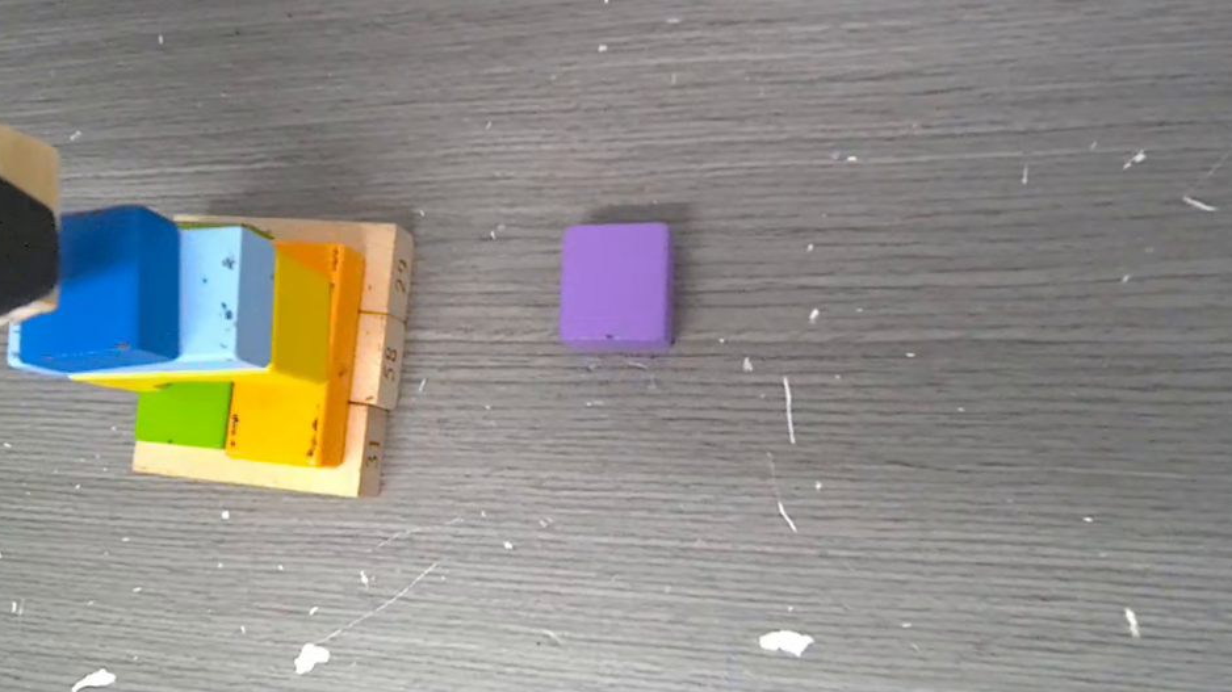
[request] Do you think the blue cube seen at <114, 326> or the small purple wooden cube seen at <614, 298> is closer to the camera? Use a full sentence.
[reply] Of the small purple wooden cube seen at <614, 298> and the blue cube seen at <114, 326>, the one nearer the lens is the blue cube.
[request] From this photo, how wide is the small purple wooden cube seen at <614, 298>? Use a full sentence.
[reply] The width across the small purple wooden cube seen at <614, 298> works out to 29 millimetres.
